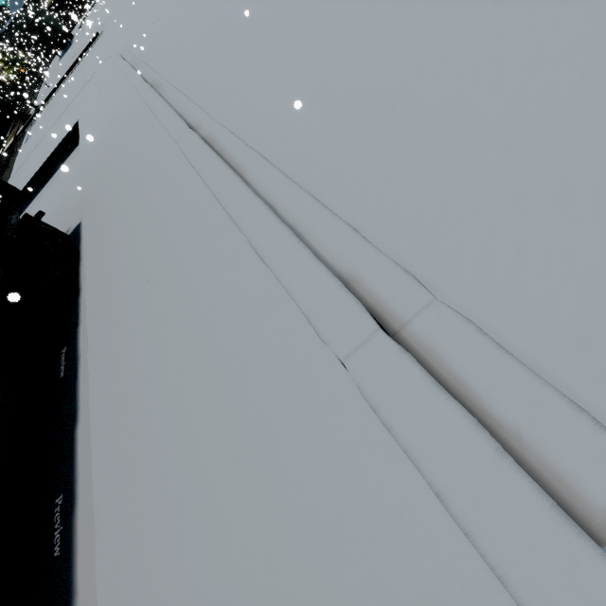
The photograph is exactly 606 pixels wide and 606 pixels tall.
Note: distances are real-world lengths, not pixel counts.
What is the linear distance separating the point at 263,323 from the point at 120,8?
35726 mm

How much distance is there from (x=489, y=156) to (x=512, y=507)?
88.7 inches

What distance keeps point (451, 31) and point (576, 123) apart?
1.84m

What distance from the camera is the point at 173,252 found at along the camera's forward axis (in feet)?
12.0

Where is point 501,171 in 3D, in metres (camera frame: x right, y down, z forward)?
(1.42, -0.94, 2.17)

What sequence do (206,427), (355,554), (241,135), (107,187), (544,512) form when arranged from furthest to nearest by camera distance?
1. (107,187)
2. (241,135)
3. (206,427)
4. (355,554)
5. (544,512)

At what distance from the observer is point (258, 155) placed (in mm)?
3865

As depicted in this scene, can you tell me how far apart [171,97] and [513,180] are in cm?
768

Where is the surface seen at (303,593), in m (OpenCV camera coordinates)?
(0.00, 1.48, 1.55)

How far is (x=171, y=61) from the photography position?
8.67 meters

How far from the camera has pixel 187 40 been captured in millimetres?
8688

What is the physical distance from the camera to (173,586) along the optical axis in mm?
1950

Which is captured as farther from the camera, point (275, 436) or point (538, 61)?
point (538, 61)

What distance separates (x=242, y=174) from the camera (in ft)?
12.8

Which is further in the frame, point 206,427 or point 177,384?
point 177,384

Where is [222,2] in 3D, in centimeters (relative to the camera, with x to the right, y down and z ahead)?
(-223, -826, 833)

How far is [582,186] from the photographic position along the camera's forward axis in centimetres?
188

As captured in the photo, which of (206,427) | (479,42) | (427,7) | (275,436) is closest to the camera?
(275,436)

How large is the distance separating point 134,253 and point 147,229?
387mm

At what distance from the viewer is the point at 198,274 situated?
3203mm

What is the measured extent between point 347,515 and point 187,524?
1190 millimetres

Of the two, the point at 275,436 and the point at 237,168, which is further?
the point at 237,168

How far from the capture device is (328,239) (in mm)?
2684
